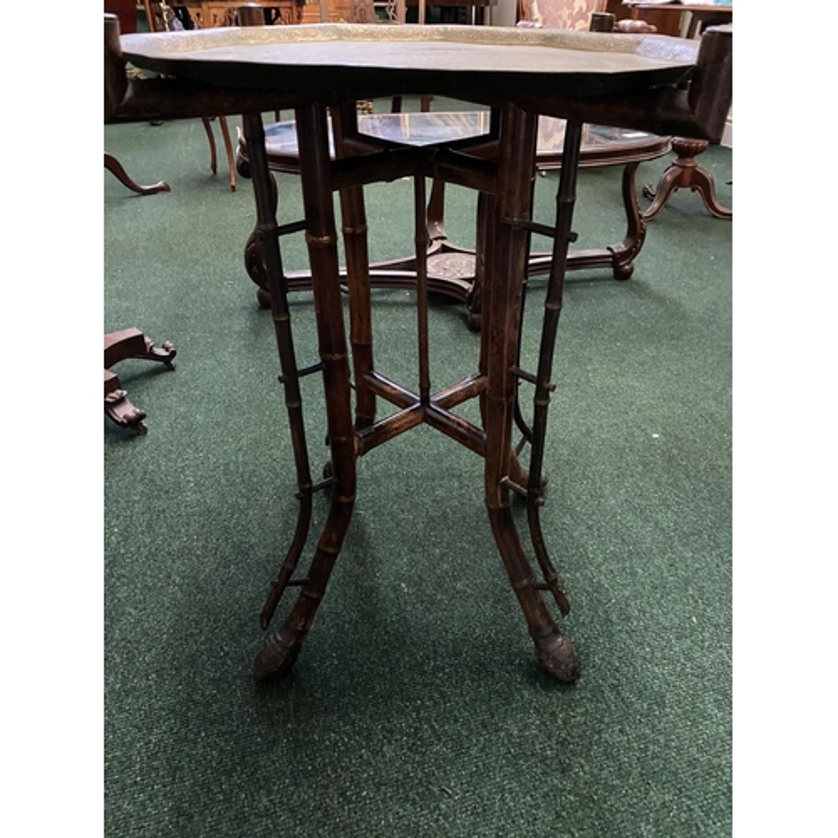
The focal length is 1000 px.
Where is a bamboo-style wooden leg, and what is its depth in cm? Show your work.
Position in the image: (506, 382)
Edges: (506, 106), (562, 679)
Size in pixels = sqrt((562 - 506)^2 + (679 - 106)^2) = 576 px
Physical size ≈ 61.5 cm
Depth = focal length * physical size / size in pixels = 1000 * 61.5 / 576 = 106.8 cm
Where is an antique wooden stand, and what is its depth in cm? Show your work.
Position in the image: (503, 242)
Edges: (287, 669), (433, 31)
Size in pixels = sqrt((433 - 287)^2 + (669 - 31)^2) = 654 px
Physical size ≈ 65.8 cm
Depth = focal length * physical size / size in pixels = 1000 * 65.8 / 654 = 100.6 cm
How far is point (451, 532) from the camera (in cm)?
136.4
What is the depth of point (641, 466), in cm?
149.5
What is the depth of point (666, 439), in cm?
156.1
